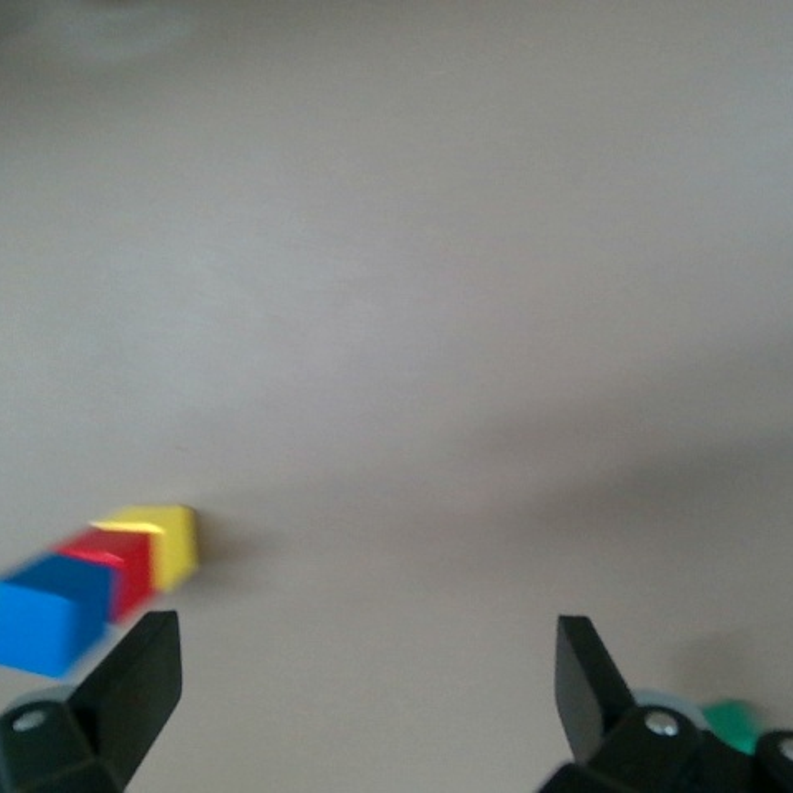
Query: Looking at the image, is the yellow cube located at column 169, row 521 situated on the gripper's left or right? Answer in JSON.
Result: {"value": "left"}
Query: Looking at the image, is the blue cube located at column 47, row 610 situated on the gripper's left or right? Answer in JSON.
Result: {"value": "left"}
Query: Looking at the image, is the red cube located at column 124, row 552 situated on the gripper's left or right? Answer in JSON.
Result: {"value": "left"}
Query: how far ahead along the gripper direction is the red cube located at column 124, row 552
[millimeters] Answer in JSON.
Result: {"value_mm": 238}
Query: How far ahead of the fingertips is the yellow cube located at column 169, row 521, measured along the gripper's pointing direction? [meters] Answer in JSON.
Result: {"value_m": 0.298}
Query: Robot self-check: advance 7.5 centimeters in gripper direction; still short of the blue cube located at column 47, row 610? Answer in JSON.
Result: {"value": true}
